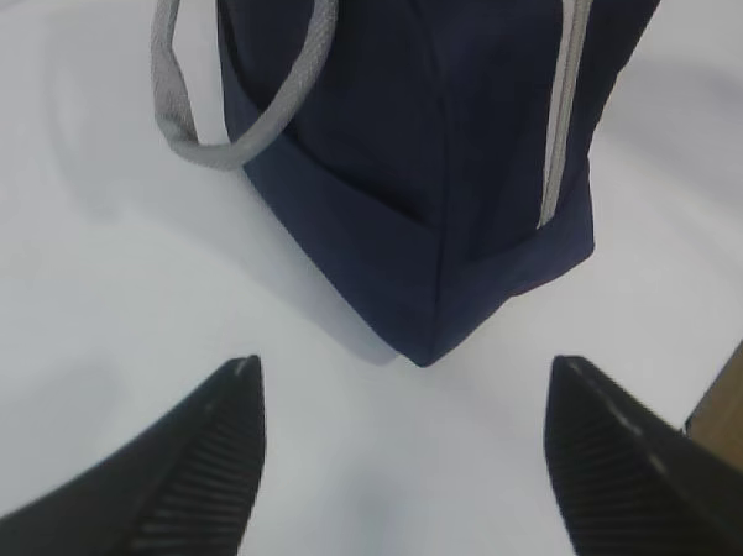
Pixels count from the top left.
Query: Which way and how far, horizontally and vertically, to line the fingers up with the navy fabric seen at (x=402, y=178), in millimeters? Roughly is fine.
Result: 1 millimeter to the left and 8 millimeters up to line up with the navy fabric seen at (x=402, y=178).
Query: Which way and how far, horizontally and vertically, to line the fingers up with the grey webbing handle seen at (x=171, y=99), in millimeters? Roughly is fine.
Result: 127 millimeters to the left and 24 millimeters up to line up with the grey webbing handle seen at (x=171, y=99).
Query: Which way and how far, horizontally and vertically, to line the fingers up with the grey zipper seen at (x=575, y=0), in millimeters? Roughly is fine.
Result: 57 millimeters to the right and 74 millimeters up to line up with the grey zipper seen at (x=575, y=0).
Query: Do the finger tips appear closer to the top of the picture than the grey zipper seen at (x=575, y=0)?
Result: No.
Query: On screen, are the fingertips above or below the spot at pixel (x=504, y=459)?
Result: The fingertips appear above the spot at pixel (x=504, y=459) in the camera image.
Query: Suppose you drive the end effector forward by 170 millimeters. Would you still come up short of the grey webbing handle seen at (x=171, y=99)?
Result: Yes
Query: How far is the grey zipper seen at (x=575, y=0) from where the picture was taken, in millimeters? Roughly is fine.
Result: That's 205 millimeters.
